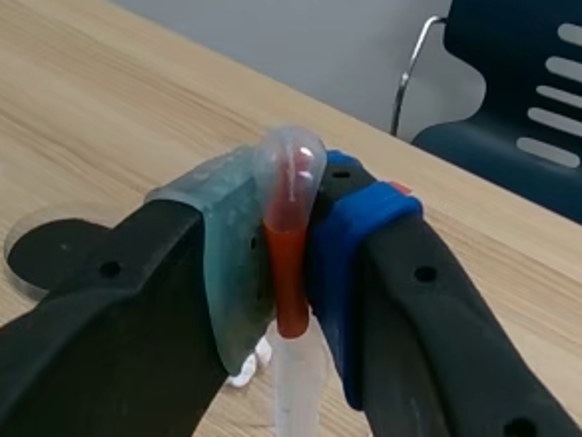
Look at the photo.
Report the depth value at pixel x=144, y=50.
About 0.741 meters.
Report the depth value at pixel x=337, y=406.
About 0.451 meters.
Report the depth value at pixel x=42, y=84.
About 0.667 meters.
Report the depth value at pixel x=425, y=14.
About 1.296 meters.
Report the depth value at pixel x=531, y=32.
About 1.157 meters.
